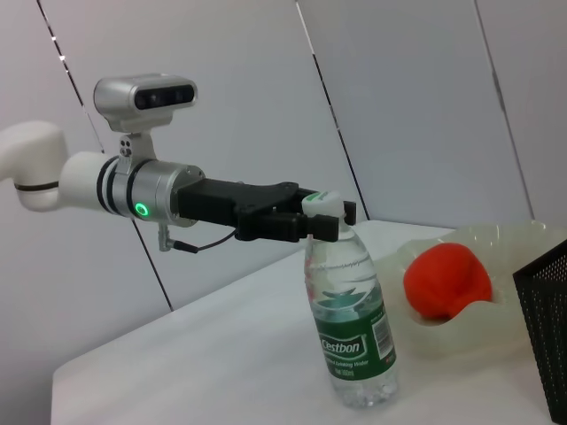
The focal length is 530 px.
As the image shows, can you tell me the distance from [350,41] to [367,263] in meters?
0.505

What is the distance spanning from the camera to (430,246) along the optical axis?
61.7 cm

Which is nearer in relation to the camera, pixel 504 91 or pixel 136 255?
pixel 504 91

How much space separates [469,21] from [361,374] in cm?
41.8

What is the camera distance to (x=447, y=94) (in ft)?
2.258

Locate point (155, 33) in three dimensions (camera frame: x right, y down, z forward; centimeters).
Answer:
(-20.6, -27.7, 83.0)

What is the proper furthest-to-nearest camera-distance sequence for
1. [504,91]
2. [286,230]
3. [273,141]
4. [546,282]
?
[273,141] > [504,91] > [286,230] > [546,282]

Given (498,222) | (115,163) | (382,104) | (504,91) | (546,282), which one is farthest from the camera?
(382,104)

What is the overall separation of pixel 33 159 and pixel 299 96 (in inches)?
21.42

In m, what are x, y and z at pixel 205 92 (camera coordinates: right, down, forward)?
(-0.135, -0.196, 0.871)

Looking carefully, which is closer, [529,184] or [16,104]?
[529,184]

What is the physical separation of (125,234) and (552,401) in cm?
65.6

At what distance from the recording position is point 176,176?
435 millimetres

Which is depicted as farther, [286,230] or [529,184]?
[529,184]

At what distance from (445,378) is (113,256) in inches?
22.24

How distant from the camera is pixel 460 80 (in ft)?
2.164

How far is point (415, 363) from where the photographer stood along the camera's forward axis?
481 mm

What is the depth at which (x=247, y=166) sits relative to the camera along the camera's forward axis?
91.2 centimetres

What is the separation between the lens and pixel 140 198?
444 mm

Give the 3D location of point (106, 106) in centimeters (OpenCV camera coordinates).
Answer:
(-14.3, -8.4, 42.3)

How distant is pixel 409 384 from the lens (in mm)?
454

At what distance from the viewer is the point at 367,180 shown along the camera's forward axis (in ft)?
3.142

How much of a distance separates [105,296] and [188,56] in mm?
398
